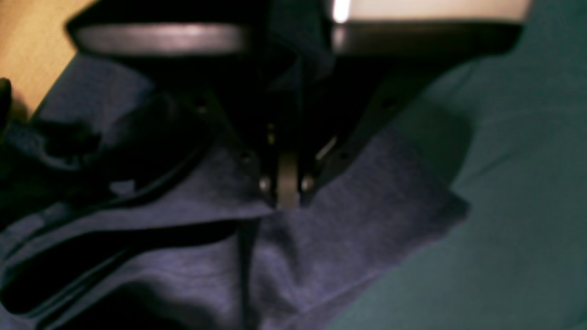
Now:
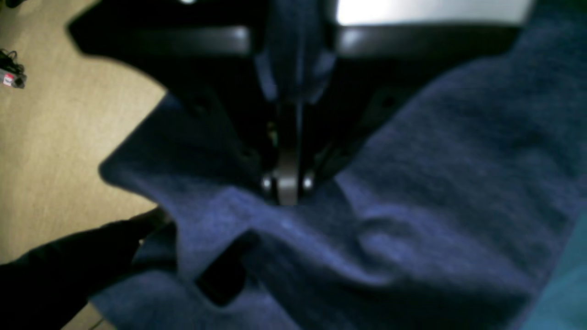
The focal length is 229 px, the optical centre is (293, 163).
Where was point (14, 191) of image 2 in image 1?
out of view
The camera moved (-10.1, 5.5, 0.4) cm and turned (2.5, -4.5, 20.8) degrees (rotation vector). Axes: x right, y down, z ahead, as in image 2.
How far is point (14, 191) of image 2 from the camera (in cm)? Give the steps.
Same point in image 1: out of view, so can't triangulate
Depth by eye ≈ 122.1 cm
